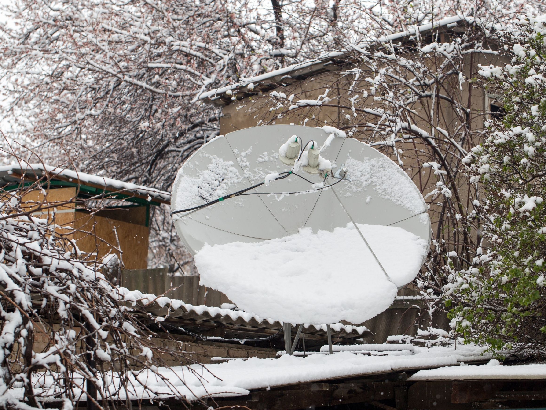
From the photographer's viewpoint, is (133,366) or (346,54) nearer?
(133,366)

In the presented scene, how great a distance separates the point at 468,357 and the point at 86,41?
35.2 feet

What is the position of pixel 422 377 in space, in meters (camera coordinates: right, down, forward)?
(1.05, 1.22, 4.63)

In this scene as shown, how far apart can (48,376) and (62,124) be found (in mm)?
10741

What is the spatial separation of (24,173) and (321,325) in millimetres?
3931

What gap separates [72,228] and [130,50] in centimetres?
1132

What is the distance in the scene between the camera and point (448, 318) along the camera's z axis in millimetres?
6412

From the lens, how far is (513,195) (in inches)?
228

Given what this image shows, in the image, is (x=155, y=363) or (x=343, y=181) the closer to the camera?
(x=155, y=363)

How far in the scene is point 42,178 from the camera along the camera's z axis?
3.16 meters

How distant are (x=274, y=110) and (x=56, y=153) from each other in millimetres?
7565

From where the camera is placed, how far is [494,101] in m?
9.57

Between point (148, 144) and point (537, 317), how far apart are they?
10797mm

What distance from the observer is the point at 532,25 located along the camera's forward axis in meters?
6.29

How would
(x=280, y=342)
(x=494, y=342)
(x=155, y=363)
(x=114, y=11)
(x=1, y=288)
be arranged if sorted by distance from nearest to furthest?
(x=1, y=288), (x=155, y=363), (x=494, y=342), (x=280, y=342), (x=114, y=11)

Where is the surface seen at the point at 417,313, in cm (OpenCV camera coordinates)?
(194, 146, 882)

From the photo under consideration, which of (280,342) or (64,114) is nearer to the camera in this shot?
(280,342)

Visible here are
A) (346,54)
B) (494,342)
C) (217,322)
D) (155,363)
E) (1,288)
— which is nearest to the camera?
(1,288)

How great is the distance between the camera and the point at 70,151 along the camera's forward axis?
14.5 meters

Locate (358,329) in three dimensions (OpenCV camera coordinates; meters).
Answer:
(1.07, 1.55, 8.20)

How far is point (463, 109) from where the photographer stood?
28.6ft

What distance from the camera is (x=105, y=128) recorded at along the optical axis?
1478cm

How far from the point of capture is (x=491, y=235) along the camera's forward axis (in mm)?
6364
